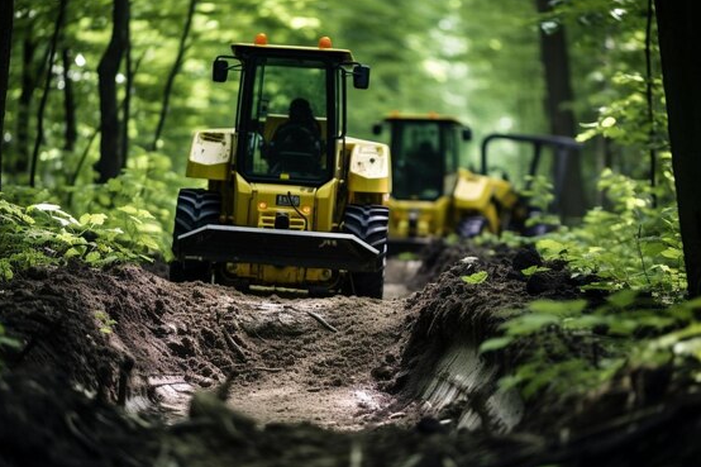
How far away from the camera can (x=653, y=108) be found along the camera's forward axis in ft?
86.1

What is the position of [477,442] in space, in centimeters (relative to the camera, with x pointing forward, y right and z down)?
(1036, 56, 92)

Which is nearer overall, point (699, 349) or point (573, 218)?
point (699, 349)

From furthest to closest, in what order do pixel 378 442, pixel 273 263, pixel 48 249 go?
pixel 273 263, pixel 48 249, pixel 378 442

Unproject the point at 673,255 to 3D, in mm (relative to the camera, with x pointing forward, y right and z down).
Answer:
(18158, 2499, 166)

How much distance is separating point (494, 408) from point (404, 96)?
5583 centimetres

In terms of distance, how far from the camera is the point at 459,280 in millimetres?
19829

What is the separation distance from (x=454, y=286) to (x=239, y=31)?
2220 cm

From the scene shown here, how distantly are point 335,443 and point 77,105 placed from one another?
3125cm

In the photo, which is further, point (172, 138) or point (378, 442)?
point (172, 138)

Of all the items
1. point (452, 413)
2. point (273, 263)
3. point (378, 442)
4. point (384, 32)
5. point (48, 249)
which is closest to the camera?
point (378, 442)

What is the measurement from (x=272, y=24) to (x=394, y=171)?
393 centimetres

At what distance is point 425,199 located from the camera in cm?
4475

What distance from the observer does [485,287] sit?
58.5 ft

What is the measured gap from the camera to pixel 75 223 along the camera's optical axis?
778 inches

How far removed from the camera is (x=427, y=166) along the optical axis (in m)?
45.2

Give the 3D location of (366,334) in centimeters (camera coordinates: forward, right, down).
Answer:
(2106, 14, 91)

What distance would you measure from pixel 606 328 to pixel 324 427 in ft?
7.54

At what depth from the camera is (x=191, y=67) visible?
1764 inches

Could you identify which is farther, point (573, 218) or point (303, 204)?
point (573, 218)

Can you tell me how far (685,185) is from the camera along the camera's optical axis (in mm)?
14290

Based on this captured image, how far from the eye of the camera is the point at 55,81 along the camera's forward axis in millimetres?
40433

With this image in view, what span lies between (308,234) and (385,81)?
141 feet
